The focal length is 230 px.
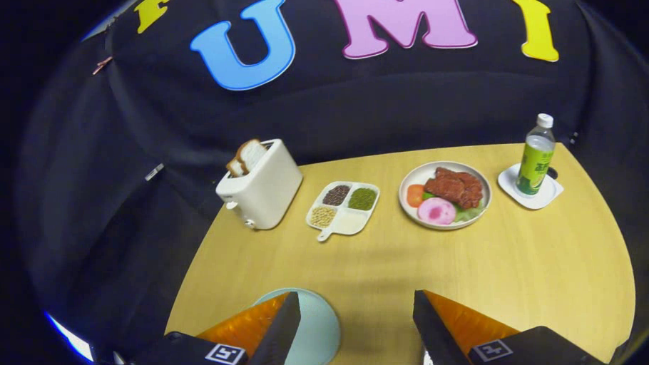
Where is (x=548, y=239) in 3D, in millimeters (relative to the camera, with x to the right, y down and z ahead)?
(409, 110, 270)

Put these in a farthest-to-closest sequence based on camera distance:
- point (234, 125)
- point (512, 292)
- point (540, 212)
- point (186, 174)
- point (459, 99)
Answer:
point (186, 174)
point (234, 125)
point (459, 99)
point (540, 212)
point (512, 292)

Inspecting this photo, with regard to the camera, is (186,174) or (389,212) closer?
(389,212)

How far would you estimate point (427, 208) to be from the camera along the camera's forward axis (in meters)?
0.446

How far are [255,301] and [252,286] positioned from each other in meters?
0.044

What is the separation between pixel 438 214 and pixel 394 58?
1.530 feet

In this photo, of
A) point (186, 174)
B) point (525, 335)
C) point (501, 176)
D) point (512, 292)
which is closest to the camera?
point (525, 335)

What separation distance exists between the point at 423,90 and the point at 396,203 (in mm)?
374

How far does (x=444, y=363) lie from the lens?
62 mm

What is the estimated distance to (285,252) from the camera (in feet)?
1.700

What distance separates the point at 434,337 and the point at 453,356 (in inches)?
1.01

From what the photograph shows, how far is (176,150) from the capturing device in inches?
35.39

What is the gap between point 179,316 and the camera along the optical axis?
0.452 m

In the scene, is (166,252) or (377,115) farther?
(166,252)

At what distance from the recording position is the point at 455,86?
0.526 m

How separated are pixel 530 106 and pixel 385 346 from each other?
81.9 cm

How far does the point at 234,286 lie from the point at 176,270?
2.008 ft

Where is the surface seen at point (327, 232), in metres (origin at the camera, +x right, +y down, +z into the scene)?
(0.005, 0.122, 0.495)

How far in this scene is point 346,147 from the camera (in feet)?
2.521

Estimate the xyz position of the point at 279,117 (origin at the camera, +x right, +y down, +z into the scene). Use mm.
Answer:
(-150, -245, 731)

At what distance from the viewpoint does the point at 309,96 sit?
0.657 meters

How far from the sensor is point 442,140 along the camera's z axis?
0.662 metres
